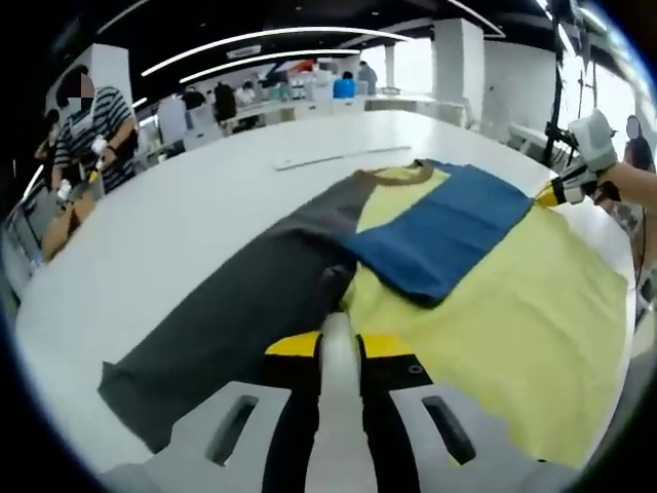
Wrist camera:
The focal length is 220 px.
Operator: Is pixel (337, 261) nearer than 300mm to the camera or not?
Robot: yes
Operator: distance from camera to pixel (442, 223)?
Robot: 209mm
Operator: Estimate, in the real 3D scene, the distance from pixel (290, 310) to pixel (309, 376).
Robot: 76mm
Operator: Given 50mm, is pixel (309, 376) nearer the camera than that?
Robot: no
